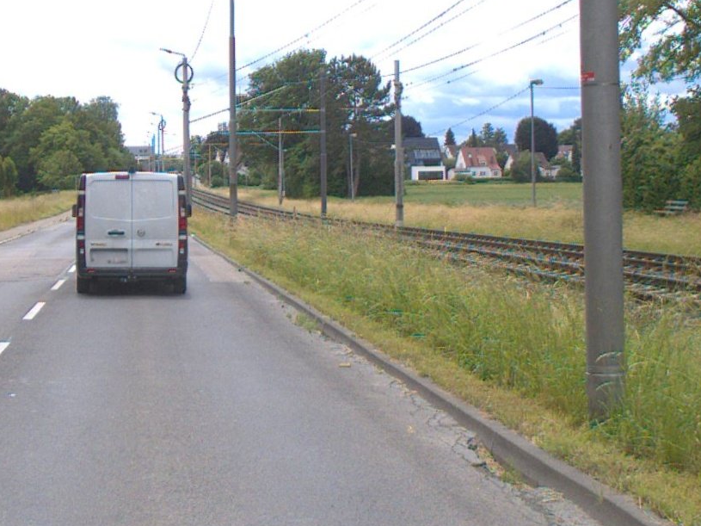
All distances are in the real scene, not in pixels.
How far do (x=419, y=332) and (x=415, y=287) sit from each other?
583mm

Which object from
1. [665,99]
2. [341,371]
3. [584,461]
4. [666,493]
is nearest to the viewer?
[666,493]

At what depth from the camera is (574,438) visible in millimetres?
8381

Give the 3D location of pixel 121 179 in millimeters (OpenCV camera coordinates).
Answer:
(-3601, -1249, 21664)

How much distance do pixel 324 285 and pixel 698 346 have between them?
13593mm

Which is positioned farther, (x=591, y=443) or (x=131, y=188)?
(x=131, y=188)

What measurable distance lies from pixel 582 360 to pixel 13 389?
15.2 feet

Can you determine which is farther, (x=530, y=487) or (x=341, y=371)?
(x=341, y=371)

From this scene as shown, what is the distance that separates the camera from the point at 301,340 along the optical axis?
15675 millimetres

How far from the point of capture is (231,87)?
4039cm

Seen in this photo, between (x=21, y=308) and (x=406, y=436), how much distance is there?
1121 cm

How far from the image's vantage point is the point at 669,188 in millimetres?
60740

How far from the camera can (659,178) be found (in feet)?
200

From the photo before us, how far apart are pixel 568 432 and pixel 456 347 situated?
14.5 ft

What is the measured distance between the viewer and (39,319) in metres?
17.9

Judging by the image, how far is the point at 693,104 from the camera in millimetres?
51676

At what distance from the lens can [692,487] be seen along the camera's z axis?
716cm

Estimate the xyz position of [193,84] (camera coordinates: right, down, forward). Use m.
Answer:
(-8.40, -9.10, 74.01)

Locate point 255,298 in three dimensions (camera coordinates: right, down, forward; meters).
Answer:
(-1.53, 0.54, 22.31)

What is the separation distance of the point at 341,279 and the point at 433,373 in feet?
24.6

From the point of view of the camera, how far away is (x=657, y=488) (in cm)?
702

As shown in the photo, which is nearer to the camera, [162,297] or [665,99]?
[162,297]

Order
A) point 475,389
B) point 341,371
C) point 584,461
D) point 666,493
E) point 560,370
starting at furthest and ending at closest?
point 341,371, point 475,389, point 560,370, point 584,461, point 666,493
